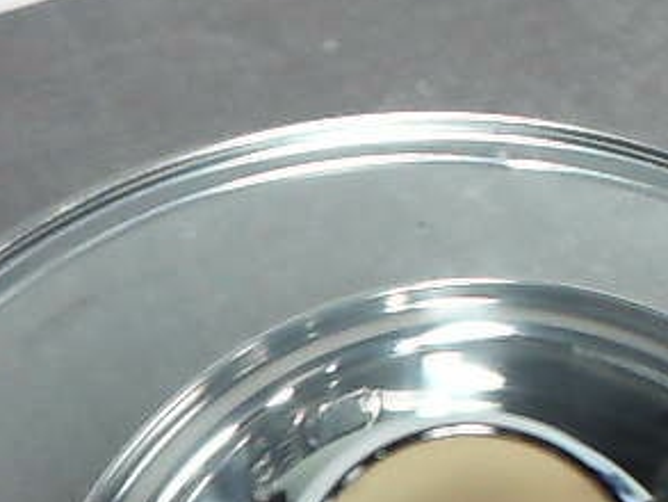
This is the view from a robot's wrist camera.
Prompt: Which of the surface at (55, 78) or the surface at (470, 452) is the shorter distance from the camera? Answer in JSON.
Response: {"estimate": "surface at (470, 452)"}

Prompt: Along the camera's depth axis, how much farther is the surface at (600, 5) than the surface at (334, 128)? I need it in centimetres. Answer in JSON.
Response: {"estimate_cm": 48.5}

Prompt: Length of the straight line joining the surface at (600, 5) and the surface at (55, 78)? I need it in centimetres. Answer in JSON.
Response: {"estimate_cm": 34.9}

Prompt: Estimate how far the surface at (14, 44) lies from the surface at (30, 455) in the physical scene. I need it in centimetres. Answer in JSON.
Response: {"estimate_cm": 31.9}

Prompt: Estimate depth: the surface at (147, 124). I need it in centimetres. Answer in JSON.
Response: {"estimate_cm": 62.6}

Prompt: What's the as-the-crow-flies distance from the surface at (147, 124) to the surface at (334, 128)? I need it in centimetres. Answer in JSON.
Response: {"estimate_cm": 43.9}

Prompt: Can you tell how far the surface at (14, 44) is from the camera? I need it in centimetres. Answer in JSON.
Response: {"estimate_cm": 68.6}

